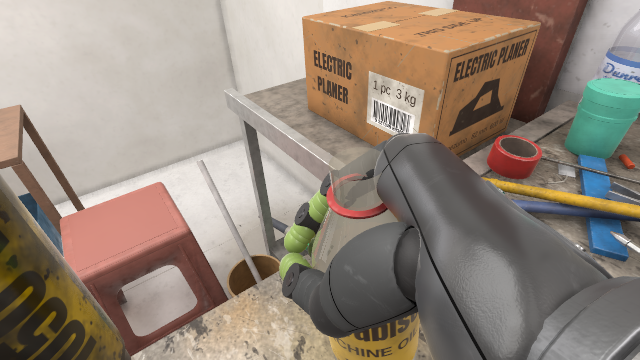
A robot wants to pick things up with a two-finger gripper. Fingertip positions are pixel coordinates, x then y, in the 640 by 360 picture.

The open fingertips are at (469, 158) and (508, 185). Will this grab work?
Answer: No

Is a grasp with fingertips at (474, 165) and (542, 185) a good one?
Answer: No

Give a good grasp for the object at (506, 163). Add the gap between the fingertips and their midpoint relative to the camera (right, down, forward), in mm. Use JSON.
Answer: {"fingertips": [[480, 154], [545, 171]], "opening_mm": 75, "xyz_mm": [243, -22, 418]}

